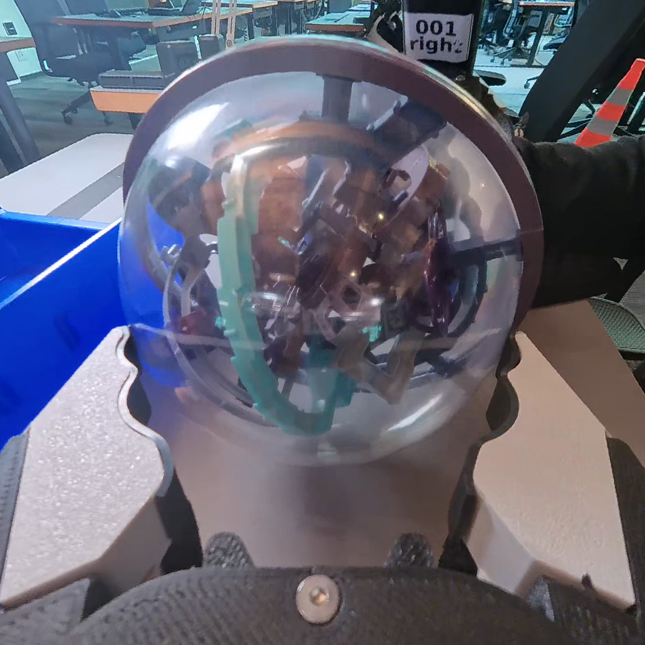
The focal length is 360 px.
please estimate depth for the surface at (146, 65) About 407.8cm
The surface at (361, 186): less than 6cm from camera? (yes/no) No
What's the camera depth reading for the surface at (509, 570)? About 5.9cm
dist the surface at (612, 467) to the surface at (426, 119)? About 9.7cm
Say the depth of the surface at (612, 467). About 7.2cm
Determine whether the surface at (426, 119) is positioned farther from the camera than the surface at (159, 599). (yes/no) Yes
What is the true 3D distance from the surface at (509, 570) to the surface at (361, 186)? About 9.8cm
